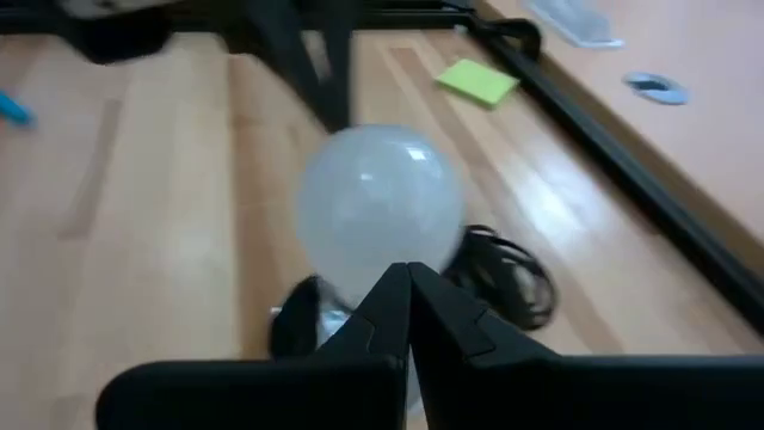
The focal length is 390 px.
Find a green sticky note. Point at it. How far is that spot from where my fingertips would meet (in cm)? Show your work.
Where the fingertips would meet: pixel (419, 281), depth ~ 10.9 cm
Green sticky note: pixel (481, 83), depth ~ 44.7 cm
Forward = object depth - fingertip depth = 44.7 - 10.9 = 33.8 cm
Right of the fingertips ~ 10.4 cm
Down from the fingertips ~ -16.9 cm
Total distance = sqrt(forward**2 + right**2 + down**2) = sqrt(33.8**2 + 10.4**2 + (-16.9)**2) = 39.2 cm
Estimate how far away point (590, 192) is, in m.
0.346
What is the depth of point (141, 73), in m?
0.393
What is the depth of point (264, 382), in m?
0.035
